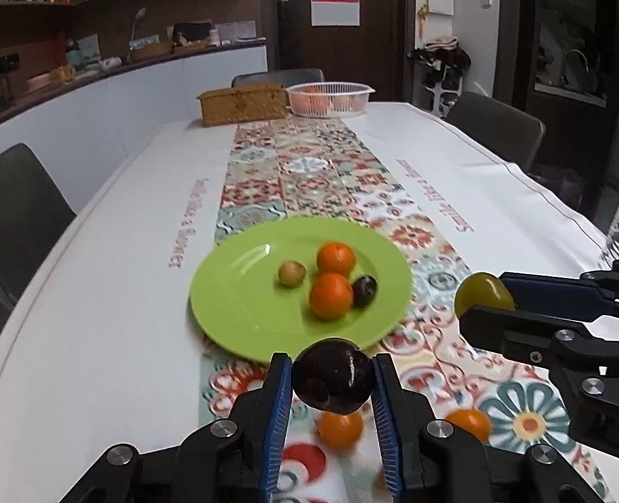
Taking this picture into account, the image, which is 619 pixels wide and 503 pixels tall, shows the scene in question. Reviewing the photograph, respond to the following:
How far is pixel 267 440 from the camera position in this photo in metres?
0.076

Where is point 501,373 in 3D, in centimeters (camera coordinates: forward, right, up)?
(25.0, 16.1, -10.2)

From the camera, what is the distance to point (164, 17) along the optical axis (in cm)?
164.8

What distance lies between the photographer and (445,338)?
0.290 m

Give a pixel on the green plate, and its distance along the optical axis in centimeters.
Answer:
(244, 298), 34.1 centimeters

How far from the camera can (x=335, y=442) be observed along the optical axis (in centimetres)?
20.3

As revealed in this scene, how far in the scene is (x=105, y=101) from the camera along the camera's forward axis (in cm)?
149.5

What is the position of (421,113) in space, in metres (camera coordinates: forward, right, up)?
(1.022, 0.350, 0.446)

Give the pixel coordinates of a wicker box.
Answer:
[240,102]

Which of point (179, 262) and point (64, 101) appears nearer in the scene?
point (179, 262)

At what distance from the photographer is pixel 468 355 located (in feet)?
0.888

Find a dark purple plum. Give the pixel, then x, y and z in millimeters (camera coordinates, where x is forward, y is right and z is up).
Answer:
(333, 375), at (110, 8, -41)

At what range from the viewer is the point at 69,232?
0.506 metres

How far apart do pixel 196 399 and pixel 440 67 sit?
216.7cm

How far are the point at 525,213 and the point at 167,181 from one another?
641 mm

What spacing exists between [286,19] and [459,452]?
8.130ft

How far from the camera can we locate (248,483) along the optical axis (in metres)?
0.063

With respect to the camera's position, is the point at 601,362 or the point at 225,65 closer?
the point at 601,362

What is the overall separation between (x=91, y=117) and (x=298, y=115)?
1.106m

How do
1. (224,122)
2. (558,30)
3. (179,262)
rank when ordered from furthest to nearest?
(558,30)
(224,122)
(179,262)
